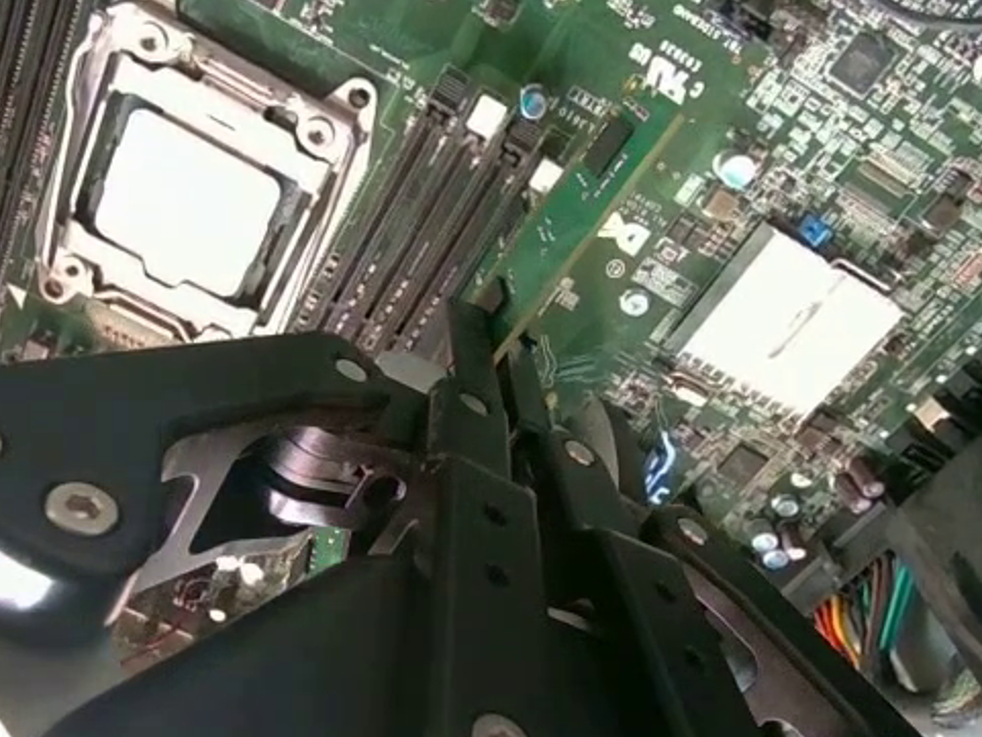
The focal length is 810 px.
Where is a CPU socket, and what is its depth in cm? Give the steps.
Position in the image: (207, 180)
Edges: (68, 113), (329, 240)
Apparent size = √((329 - 68)² + (240 - 113)²) = 290 px
Actual size ≈ 7.6 cm
Depth = focal length × actual size / apparent size = 810 × 7.6 / 290 = 21.2 cm
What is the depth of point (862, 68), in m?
0.195
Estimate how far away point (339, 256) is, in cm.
22.9
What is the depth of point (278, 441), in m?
0.112
